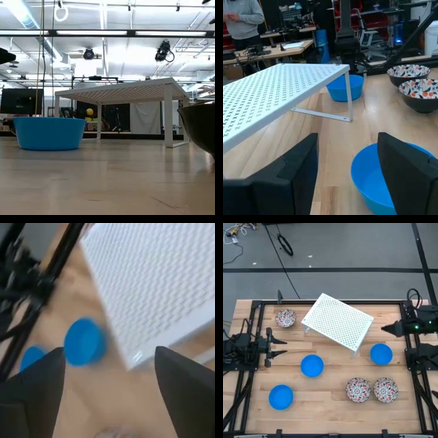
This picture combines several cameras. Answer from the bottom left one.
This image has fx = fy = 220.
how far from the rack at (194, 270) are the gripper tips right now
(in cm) roughly 21.7 cm
